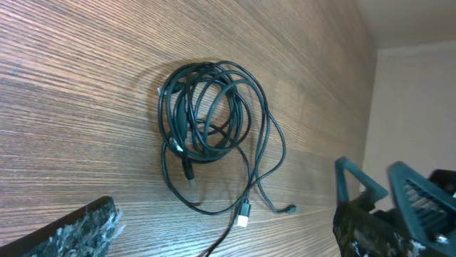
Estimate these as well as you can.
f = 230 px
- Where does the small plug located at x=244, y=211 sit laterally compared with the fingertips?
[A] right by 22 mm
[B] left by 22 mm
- [A]
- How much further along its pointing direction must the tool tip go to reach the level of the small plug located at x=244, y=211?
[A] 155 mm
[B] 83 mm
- [A]
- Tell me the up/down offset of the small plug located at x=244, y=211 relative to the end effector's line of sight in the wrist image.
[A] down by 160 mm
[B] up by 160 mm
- [A]
